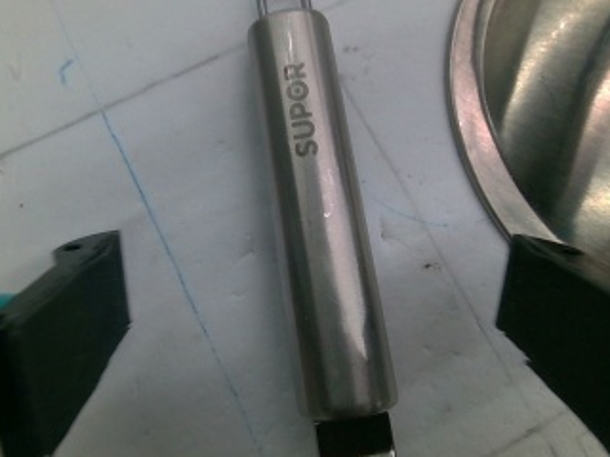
depth at the point at <363, 212> (cm):
10.4
the point at <40, 221> camera distance (cm):
10.6
the point at <42, 164> depth from viewpoint (cm):
10.9
the point at <40, 221> / the point at <363, 212> distance (cm):
8.6
camera-to-point at <288, 200> distance (cm):
9.9
measured distance the point at <288, 200> to the point at <39, 90> (cm):
8.1
